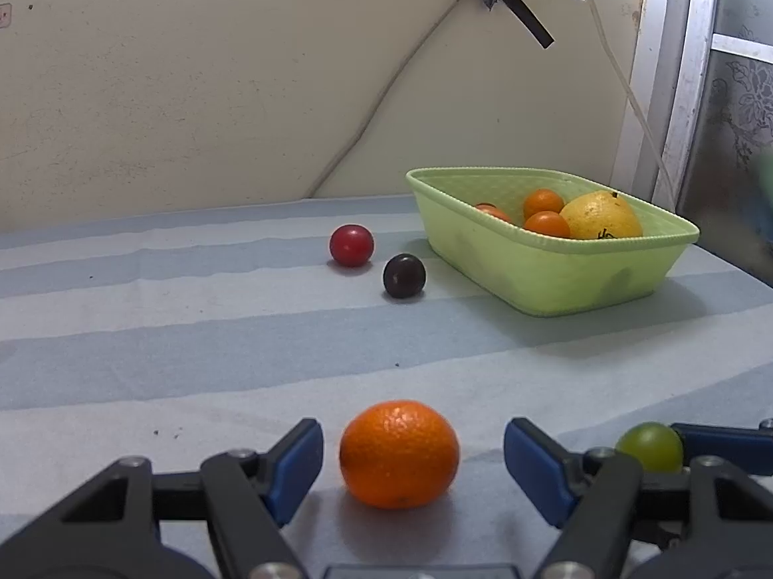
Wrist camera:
Prompt: Say the green tomato near (650, 443) is blown leftward. Does it drift toward the middle or the edge of the image?
Response: The middle.

Prompt: Which of the red fruit near (351, 245) or the green tomato near (650, 443) could be slid right, as the camera sees it, without getting any closer to the other?
Response: The green tomato.

Prompt: If this photo were turned upside down, which would then appear lower in it: the red fruit near (351, 245) or the green tomato near (650, 443)?
Response: The red fruit.

